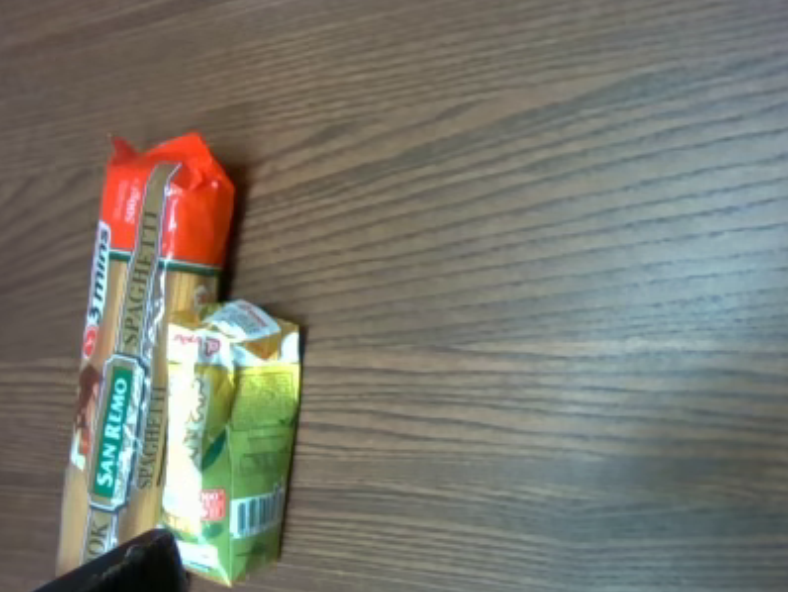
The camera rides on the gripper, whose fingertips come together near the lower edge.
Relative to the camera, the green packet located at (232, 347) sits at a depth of 32 cm.
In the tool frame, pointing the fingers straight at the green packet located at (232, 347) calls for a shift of 13 cm to the left and 7 cm down.
